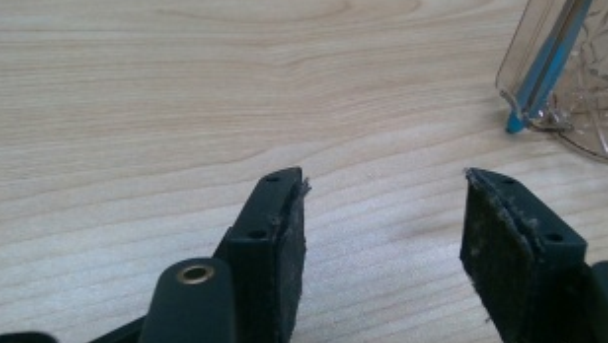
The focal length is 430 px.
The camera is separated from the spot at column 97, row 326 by 125 mm.
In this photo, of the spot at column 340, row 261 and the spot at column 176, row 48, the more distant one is the spot at column 176, row 48.
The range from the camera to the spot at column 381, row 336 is 128 mm.
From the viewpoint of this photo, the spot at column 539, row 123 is 188 mm away.
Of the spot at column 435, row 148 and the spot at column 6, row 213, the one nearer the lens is the spot at column 6, row 213.
